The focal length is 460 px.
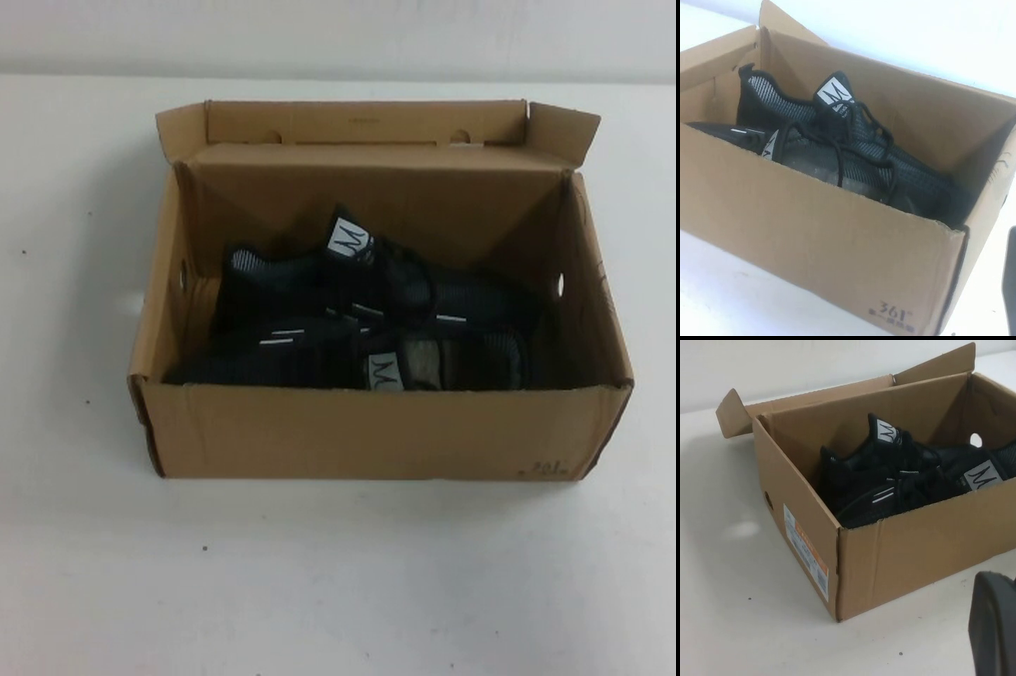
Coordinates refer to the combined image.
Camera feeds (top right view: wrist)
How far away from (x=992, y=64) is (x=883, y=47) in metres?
0.190

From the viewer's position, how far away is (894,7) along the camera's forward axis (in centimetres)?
76.5

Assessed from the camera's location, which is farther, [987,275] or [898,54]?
[898,54]

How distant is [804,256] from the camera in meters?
0.360

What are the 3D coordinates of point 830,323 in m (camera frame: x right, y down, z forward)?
(-0.013, 0.122, 0.362)

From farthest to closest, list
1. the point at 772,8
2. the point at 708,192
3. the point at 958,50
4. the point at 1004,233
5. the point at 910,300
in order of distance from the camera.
the point at 958,50 > the point at 772,8 > the point at 1004,233 > the point at 708,192 > the point at 910,300

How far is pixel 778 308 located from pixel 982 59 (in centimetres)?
53.7

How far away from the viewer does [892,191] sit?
0.351 meters

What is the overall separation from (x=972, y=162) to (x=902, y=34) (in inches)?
14.50

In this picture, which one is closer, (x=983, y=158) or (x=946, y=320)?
(x=946, y=320)

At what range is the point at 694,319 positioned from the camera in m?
0.358

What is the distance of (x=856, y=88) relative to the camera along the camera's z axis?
1.693 ft

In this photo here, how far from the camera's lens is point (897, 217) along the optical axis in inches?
11.44

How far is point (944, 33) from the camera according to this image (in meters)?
0.745

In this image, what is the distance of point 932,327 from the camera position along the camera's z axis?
32.9cm

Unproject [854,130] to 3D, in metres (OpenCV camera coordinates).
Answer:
(0.007, -0.037, 0.453)

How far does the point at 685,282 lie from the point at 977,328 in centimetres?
24.2
